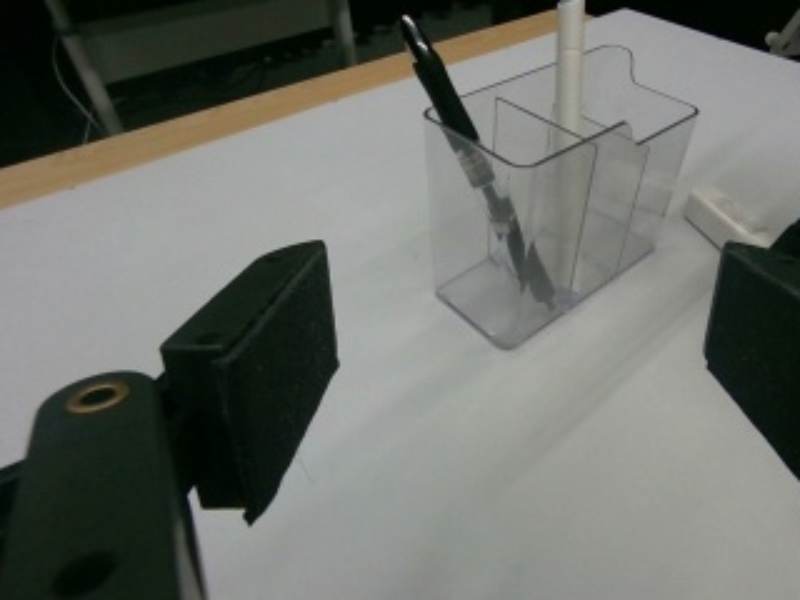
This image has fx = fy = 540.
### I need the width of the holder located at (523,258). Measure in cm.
13.2 centimeters

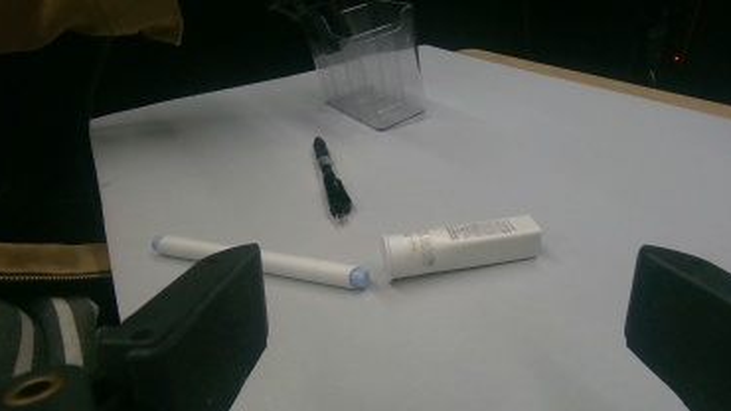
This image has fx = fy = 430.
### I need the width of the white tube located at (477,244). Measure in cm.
2.3 centimeters

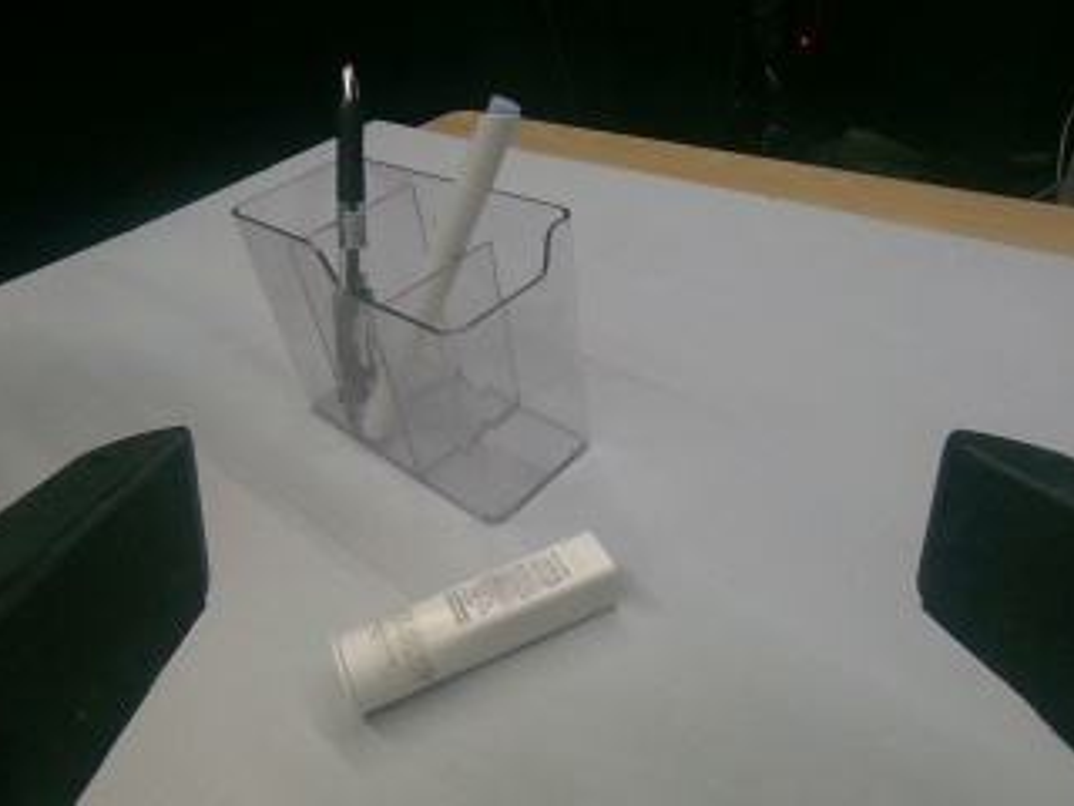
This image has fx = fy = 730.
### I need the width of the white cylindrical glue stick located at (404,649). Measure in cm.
2.3 centimeters

